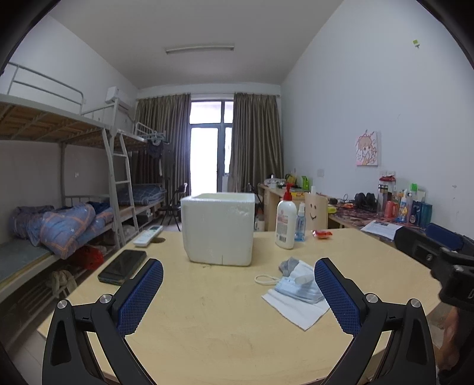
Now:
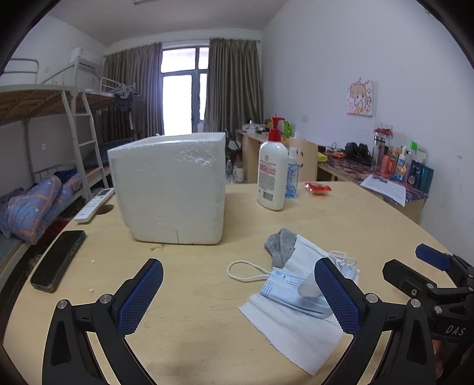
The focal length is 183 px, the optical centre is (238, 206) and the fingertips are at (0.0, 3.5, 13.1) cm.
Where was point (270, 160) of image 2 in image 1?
[284, 214]
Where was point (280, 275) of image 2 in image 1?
[287, 280]
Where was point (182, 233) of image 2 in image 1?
[225, 258]
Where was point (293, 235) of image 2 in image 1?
[297, 260]
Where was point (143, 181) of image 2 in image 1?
[204, 223]
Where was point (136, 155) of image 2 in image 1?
[201, 205]
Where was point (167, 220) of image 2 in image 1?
[217, 248]
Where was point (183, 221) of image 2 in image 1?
[227, 250]
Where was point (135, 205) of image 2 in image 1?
[196, 237]
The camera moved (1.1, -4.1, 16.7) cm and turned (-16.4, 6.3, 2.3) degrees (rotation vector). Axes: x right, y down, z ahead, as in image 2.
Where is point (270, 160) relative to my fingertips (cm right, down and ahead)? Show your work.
Same point in image 1: (284, 214)
Lens distortion: small
With the camera's turn undone = (284, 214) rotated by (16.4, -6.3, -2.3) degrees = (263, 160)
Parallax in x = 263 - 270 = -7 px, too small to triangulate
Estimated depth ≈ 35.4 cm
Right of the camera ≈ 6.5 cm
Down from the camera ≈ -9.1 cm
Offset = (right, down, depth) - fingertips = (6.5, -9.1, 35.4) - (0.0, 3.5, 13.1) = (6.5, -12.6, 22.3) cm
Between the fingers? no
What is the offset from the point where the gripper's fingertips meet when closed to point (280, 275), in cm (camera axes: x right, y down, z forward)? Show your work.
Same point in image 1: (287, 280)
Lens distortion: too large to triangulate
Estimated depth ≈ 20.9 cm
Right of the camera ≈ 5.2 cm
Down from the camera ≈ 8.4 cm
Offset = (right, down, depth) - fingertips = (5.2, 8.4, 20.9) - (0.0, 3.5, 13.1) = (5.2, 4.9, 7.8) cm
Between the fingers? no
